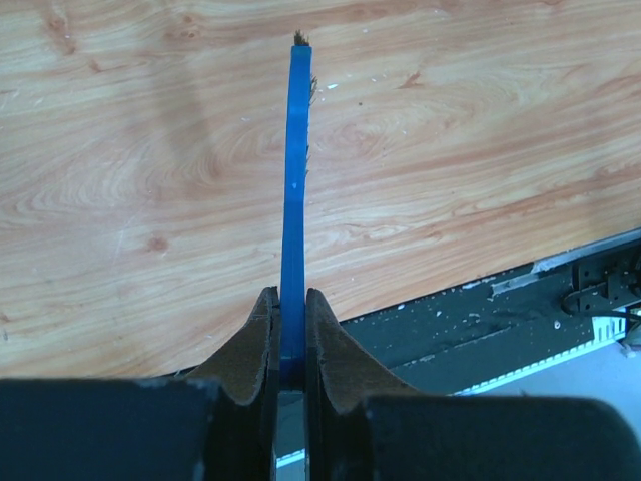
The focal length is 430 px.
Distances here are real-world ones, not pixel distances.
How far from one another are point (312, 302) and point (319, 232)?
0.27 metres

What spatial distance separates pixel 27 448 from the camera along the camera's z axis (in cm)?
2.9

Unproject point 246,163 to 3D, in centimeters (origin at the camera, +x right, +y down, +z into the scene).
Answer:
(-6.2, -6.4, 36.2)

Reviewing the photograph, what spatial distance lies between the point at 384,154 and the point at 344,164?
0.04 m

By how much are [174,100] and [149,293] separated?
6.26 inches

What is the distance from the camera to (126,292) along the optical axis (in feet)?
1.16

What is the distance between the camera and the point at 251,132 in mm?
358

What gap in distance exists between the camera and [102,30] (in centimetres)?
31.0

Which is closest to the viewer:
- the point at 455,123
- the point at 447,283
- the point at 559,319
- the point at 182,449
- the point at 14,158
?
the point at 182,449

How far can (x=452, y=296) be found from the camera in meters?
0.45

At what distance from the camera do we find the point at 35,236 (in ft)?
1.06

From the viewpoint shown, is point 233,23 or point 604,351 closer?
point 233,23

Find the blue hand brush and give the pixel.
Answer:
[296, 180]

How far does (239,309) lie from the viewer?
0.39m

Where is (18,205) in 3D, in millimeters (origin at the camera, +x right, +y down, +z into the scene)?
(-230, -26, 316)

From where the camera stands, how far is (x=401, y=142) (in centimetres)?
40.0

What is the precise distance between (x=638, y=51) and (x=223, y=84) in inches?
16.73

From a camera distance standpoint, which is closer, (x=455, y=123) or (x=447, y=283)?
(x=455, y=123)
